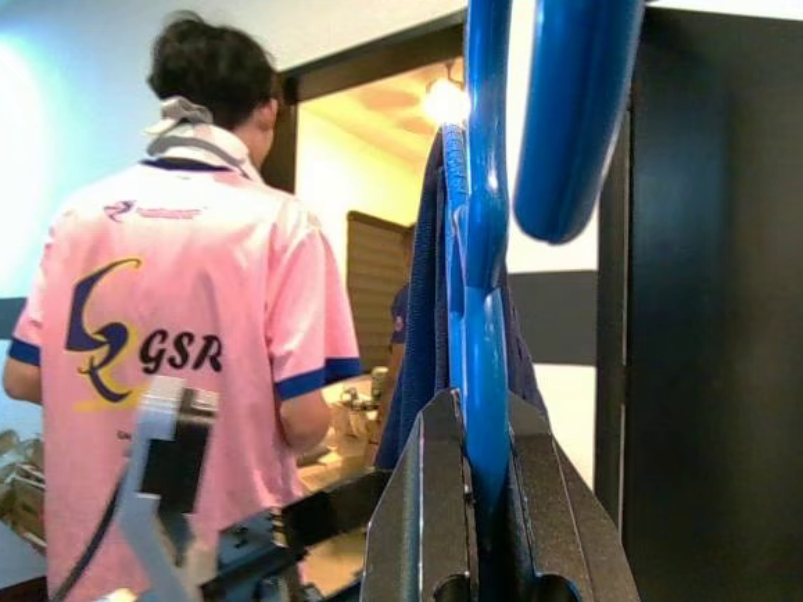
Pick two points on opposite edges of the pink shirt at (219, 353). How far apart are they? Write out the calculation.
Actual span: about 48.7 cm
Endpoints: (42, 384), (352, 331)
Span in the image = sqrt((352 - 42)^2 + (384 - 331)^2) = 314 px
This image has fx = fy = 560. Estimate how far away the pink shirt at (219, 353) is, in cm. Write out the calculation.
Depth = focal length * actual span / span in the image = 560 * 48.7 / 314 = 86.9 cm
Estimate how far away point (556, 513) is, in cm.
7.0
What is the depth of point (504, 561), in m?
0.071
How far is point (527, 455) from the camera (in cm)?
7.9
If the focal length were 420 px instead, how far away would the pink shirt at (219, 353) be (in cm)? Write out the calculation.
Depth = focal length * actual span / span in the image = 420 * 48.7 / 314 = 65.1 cm
